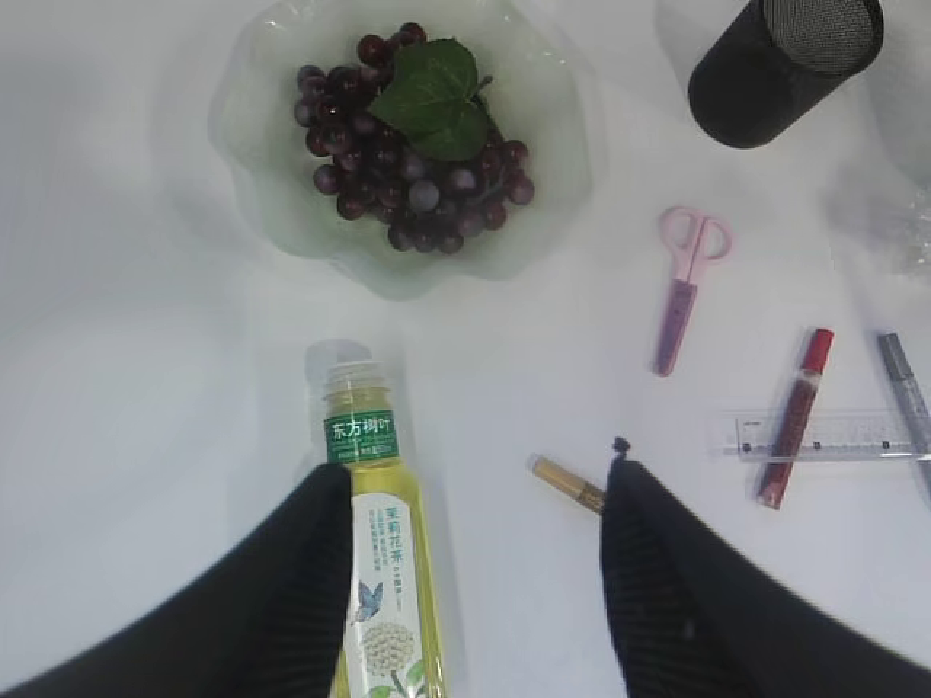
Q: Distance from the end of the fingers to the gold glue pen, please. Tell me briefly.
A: 0.345 meters, roughly.
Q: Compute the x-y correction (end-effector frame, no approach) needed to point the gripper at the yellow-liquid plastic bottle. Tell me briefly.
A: You'd go 0.044 meters left and 0.223 meters down.
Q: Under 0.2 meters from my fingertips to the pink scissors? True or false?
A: False.
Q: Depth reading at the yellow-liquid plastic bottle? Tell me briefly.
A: 0.373 meters, roughly.
